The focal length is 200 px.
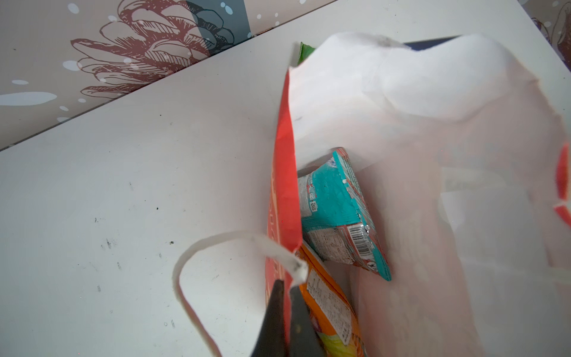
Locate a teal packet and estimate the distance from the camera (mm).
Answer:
(337, 216), 206 mm

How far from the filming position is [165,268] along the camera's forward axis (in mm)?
313

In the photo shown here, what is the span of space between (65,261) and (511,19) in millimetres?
902

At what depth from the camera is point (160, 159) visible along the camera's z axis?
340 millimetres

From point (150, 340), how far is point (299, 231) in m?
0.363

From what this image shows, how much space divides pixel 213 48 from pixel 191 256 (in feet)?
1.147

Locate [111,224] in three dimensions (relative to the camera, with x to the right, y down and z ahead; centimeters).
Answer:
(-27.8, 7.5, 32.2)

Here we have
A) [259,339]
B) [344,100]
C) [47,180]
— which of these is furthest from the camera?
[47,180]

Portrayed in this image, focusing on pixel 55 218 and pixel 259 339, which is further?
pixel 55 218

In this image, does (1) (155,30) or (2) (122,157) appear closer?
(1) (155,30)

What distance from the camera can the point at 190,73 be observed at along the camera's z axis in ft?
1.204

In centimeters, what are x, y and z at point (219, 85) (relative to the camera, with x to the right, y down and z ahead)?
(-11.7, -15.0, 36.4)

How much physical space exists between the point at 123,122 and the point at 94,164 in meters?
0.082

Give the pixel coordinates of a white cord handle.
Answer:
(213, 240)

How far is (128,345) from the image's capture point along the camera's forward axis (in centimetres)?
29.5

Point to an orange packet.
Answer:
(330, 305)

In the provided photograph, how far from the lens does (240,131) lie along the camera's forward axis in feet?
1.152

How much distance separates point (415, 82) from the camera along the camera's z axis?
0.103 metres

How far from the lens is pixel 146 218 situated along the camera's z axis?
0.324 meters

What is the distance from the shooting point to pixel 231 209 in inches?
12.97
